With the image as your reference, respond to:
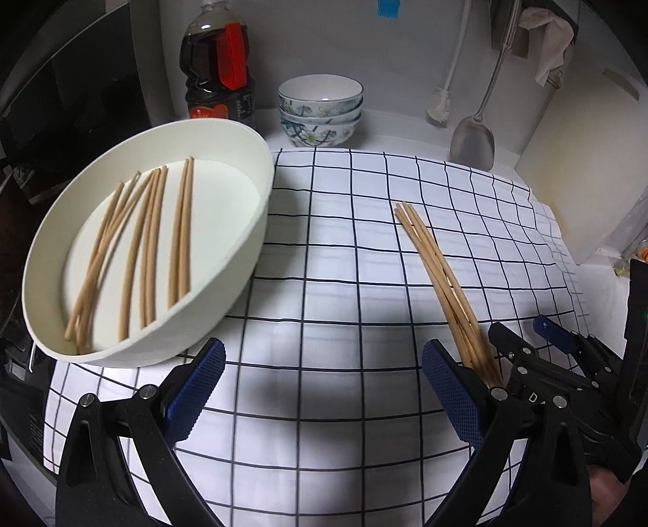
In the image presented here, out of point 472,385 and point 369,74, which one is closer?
point 472,385

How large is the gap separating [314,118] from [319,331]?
0.246 m

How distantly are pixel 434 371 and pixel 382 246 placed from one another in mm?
168

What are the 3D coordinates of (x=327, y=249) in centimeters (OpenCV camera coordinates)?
(0.3, -2.0, 23.7)

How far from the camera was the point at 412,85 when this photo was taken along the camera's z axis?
1.027 ft

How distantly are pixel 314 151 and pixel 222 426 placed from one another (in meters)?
0.325

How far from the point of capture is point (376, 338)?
194 millimetres

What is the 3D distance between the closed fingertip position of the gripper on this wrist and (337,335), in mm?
65

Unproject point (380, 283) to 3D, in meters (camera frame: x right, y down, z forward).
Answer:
(0.051, 0.012, 0.222)

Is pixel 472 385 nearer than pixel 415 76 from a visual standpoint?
Yes

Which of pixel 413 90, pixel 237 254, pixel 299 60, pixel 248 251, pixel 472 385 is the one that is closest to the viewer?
pixel 472 385

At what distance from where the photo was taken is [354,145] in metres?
0.356

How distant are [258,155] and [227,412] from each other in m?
0.217

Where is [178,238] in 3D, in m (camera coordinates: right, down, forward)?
(-0.134, -0.030, 0.200)

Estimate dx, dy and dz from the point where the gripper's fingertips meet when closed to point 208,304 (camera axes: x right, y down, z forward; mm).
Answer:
(-68, -15, 5)

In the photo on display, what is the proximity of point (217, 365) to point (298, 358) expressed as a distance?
91 mm

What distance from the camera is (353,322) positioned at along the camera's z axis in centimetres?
20.0

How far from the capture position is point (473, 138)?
0.985 feet

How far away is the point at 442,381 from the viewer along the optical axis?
0.275 ft

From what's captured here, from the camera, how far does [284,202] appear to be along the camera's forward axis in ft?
0.870

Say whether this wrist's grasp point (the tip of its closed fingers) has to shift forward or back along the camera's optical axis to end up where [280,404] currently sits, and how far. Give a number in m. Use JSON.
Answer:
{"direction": "forward", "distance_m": 0.028}

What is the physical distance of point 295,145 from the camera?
1.108ft

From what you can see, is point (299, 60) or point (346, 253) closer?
point (346, 253)

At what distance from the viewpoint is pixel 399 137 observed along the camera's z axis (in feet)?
1.284

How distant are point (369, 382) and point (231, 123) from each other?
0.920 feet

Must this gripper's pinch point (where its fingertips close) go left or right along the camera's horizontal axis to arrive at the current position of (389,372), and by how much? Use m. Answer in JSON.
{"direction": "right", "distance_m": 0.051}

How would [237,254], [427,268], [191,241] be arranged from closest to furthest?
[237,254] < [191,241] < [427,268]
